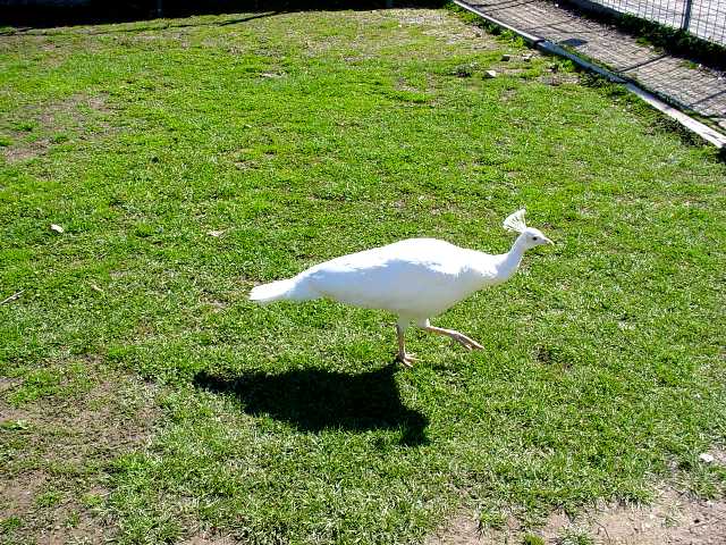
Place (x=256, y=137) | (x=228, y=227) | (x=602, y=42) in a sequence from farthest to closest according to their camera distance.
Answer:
(x=602, y=42)
(x=256, y=137)
(x=228, y=227)

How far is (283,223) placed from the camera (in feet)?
21.2

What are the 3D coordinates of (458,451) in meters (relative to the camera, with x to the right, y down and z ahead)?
(0.54, 1.01, 4.15)

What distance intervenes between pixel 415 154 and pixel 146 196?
278 centimetres

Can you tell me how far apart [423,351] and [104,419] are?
2.09m

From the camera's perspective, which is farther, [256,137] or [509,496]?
[256,137]

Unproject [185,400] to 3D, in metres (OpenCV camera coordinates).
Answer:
(-1.09, 0.78, 4.49)

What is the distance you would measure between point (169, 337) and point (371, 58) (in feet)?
23.4

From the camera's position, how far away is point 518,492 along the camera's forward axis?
3.89 metres

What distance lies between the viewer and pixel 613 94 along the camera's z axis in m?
9.31

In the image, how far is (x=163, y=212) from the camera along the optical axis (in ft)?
21.8

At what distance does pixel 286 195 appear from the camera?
694 cm

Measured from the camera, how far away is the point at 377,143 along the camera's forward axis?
8031mm

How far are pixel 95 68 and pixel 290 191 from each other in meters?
5.22

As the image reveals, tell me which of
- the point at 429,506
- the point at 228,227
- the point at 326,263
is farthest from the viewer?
the point at 228,227

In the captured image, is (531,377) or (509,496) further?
(531,377)

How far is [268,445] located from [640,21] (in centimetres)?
1030

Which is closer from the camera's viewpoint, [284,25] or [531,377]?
[531,377]

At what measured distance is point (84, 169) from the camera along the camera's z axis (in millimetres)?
7457

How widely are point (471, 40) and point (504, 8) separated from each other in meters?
2.19

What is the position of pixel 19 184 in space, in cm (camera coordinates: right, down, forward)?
(-335, -86, 714)

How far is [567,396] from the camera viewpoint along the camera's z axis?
14.9 ft

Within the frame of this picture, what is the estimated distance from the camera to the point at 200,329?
514 cm
